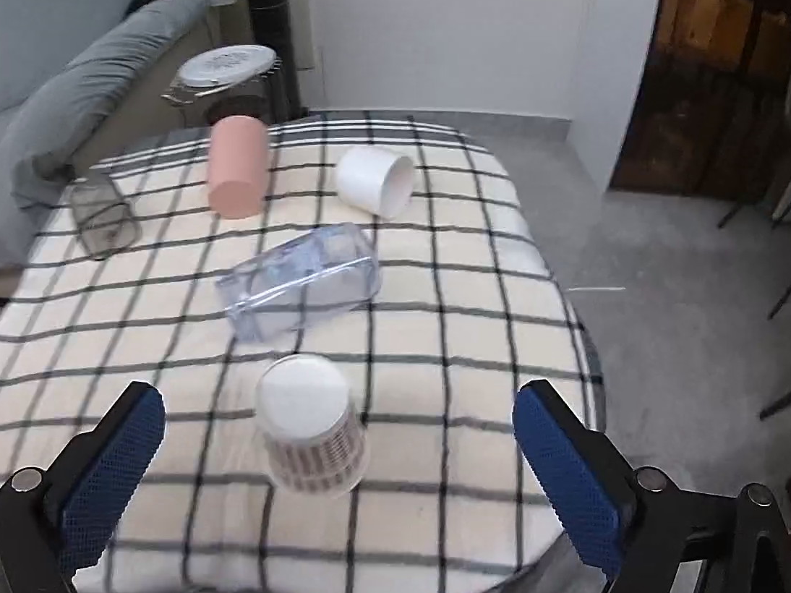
Input: From the camera's view, does the pink cup at pixel (237, 154) sit to the right or to the left of the white cup at pixel (374, 177)?
[A] left [B] right
Output: A
Input: width of the white cup at pixel (374, 177) less than 4 cm?
[A] No [B] Yes
Output: A
Input: Quick one: the pink cup at pixel (237, 154) narrower than 3 cm?
[A] Yes [B] No
Output: B
